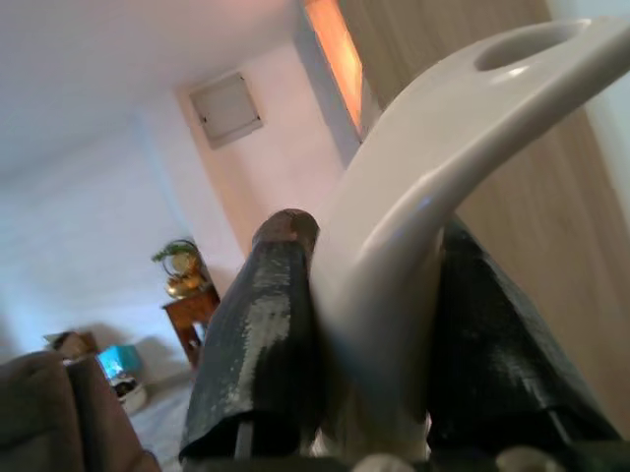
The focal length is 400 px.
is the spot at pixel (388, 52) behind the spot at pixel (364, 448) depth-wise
Yes.
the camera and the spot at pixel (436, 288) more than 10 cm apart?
No.
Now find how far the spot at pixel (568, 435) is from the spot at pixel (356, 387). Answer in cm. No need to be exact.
4 cm.
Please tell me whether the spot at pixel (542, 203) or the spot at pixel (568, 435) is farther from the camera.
The spot at pixel (542, 203).
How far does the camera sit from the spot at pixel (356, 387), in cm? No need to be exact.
6 cm.
